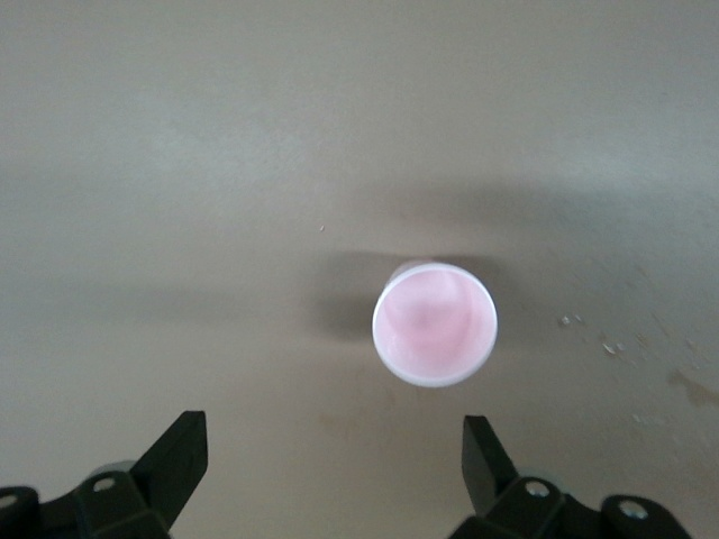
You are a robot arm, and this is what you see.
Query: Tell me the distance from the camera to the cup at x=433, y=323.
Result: Roughly 34.9 centimeters
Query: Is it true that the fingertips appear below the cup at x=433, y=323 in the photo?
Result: Yes
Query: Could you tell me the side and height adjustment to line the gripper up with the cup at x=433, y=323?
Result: Right: 6.6 centimeters, up: 0.6 centimeters
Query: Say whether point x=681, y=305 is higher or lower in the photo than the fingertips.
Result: Higher
